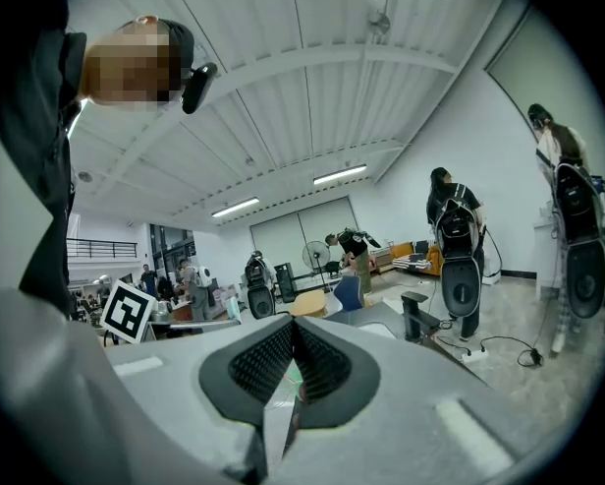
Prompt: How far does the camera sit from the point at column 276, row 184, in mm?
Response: Approx. 3342 millimeters

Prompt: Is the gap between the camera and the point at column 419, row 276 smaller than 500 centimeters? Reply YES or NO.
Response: YES

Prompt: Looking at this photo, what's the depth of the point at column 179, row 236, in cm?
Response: Approx. 501.5 centimeters

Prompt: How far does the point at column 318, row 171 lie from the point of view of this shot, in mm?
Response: Approx. 3277 millimeters

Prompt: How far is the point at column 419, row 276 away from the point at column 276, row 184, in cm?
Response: Approx. 374.2 centimeters

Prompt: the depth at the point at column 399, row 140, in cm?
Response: Approx. 247.7 centimeters

